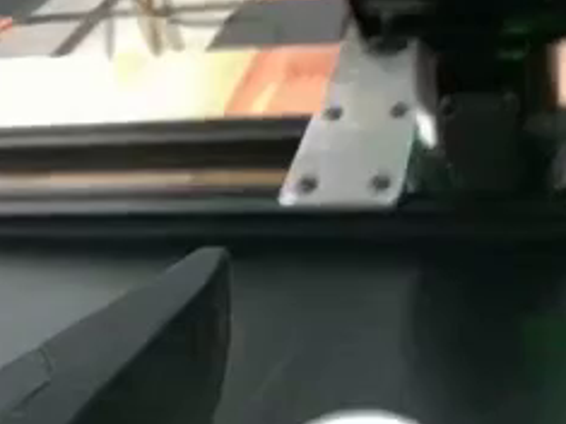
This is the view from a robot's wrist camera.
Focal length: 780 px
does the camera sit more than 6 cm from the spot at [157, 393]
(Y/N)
Y
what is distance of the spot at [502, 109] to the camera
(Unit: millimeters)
Its depth is about 269 mm.
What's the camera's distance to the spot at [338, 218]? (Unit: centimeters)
Roughly 31.6 cm from the viewpoint.
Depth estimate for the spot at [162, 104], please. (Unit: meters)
0.439 m, roughly.
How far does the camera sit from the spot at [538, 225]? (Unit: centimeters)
29.0 cm from the camera.
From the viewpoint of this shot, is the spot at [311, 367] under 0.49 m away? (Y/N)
Y
